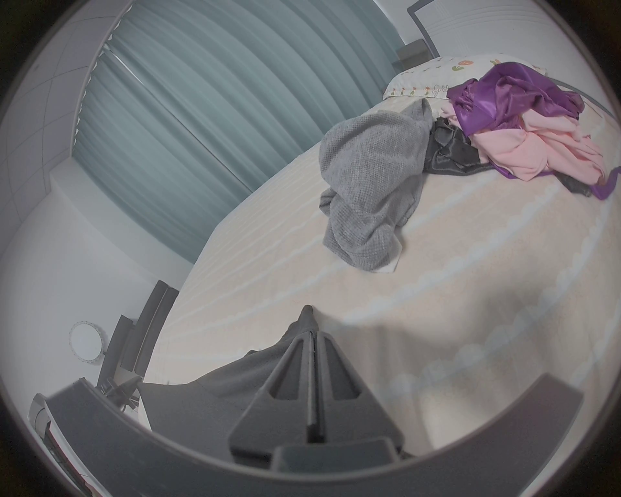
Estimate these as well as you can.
Question: I'm trying to figure out if the spot at pixel (360, 131) or the spot at pixel (416, 350) is closer to the camera. Which? Return JSON.
Answer: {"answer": "spot at pixel (416, 350)"}

Question: What's the distance from my viewpoint to the spot at pixel (309, 109) in cm? A rough figure will do. Return JSON.
Answer: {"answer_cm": 99}

Question: How far into the scene is the spot at pixel (401, 266), counting from the camera in cm? A rough figure will do. Return JSON.
Answer: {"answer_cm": 17}

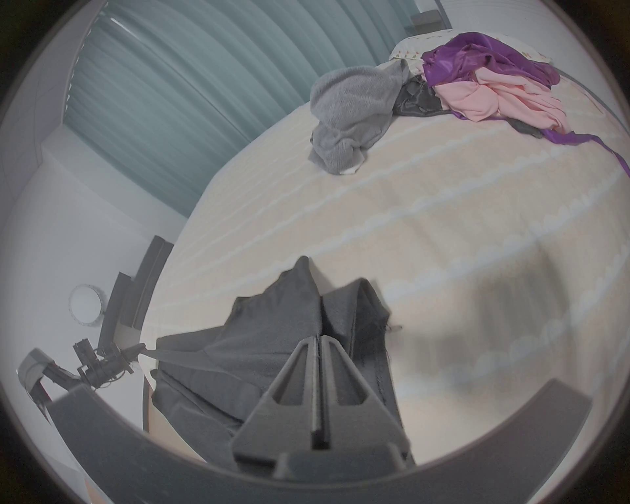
Question: I'm trying to figure out if the spot at pixel (300, 144) or the spot at pixel (370, 200) is closer to the camera. Which? Return JSON.
Answer: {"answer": "spot at pixel (370, 200)"}

Question: What's the distance from my viewpoint to the spot at pixel (178, 283) in cm? A rough figure will do. Return JSON.
Answer: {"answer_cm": 47}

Question: How far into the scene is the spot at pixel (176, 183), counting from the camera in cm? A rough figure will do. Return JSON.
Answer: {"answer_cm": 163}

